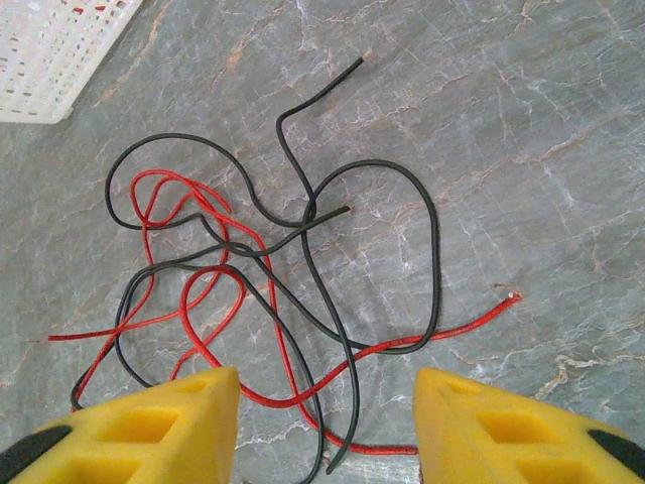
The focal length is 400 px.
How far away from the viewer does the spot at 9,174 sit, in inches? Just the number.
18.5
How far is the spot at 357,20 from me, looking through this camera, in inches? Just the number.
9.2
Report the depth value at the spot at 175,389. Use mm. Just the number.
77
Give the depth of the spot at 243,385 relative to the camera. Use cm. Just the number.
23.8
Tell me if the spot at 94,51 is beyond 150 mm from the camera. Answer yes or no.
yes
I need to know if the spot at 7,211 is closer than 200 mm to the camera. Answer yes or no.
no
